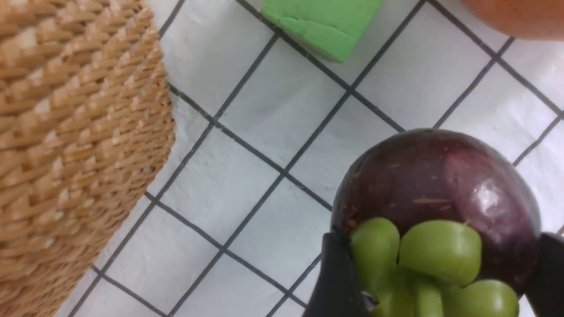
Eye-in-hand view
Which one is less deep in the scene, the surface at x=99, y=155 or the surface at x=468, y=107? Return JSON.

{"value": "surface at x=99, y=155"}

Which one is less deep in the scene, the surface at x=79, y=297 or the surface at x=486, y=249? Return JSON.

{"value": "surface at x=486, y=249"}

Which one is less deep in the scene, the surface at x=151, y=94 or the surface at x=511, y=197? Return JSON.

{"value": "surface at x=511, y=197"}

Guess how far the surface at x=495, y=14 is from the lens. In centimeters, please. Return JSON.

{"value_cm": 12.0}

